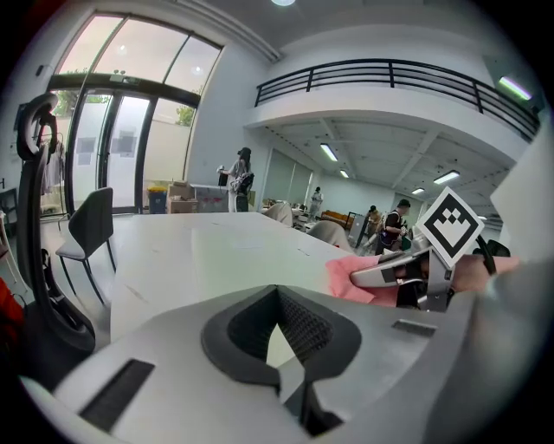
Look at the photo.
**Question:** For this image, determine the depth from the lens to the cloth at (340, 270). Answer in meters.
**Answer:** 0.21 m.

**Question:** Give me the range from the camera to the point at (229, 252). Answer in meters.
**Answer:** Maybe 0.36 m.

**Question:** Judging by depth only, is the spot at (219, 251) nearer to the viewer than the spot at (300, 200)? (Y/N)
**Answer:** Y

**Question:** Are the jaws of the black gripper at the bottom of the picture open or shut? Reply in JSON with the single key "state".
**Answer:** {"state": "open"}

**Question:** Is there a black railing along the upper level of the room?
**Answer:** Yes, a black railing runs along the upper level.

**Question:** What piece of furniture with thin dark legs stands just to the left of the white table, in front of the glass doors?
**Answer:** It is a grey chair.

